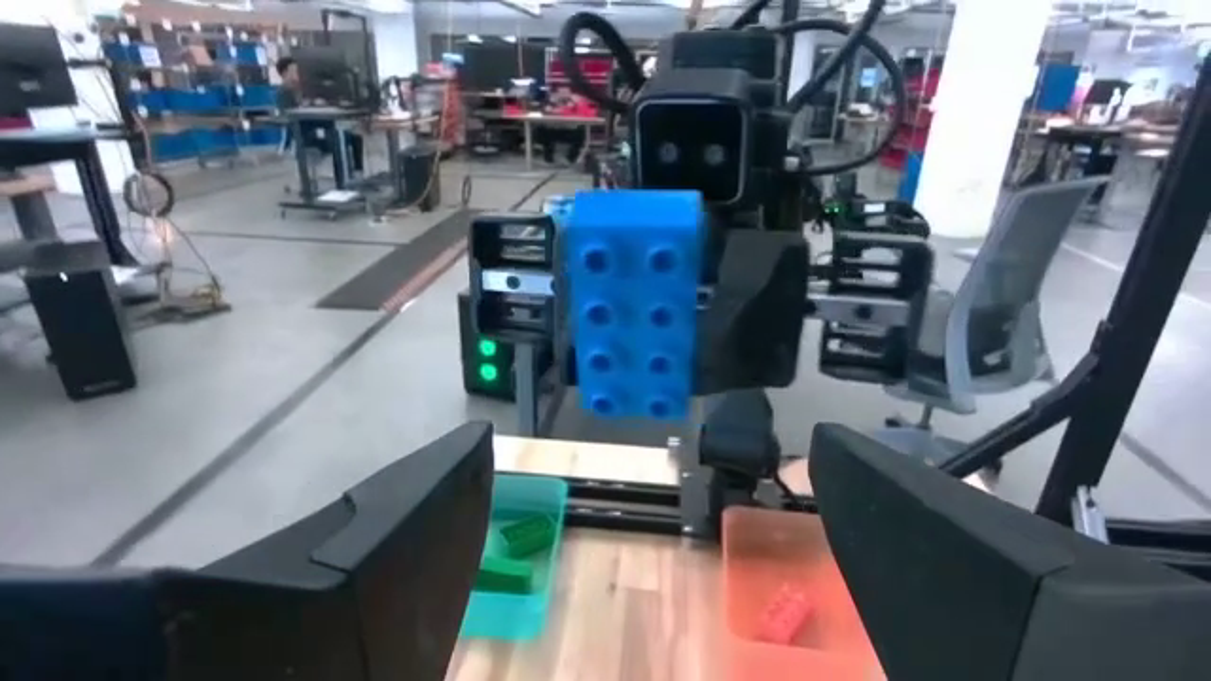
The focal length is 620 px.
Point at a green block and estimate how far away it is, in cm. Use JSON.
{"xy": [526, 536], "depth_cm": 69.3}
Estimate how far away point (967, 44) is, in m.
4.780
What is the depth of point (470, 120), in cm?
643.1
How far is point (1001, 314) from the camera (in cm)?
191.5
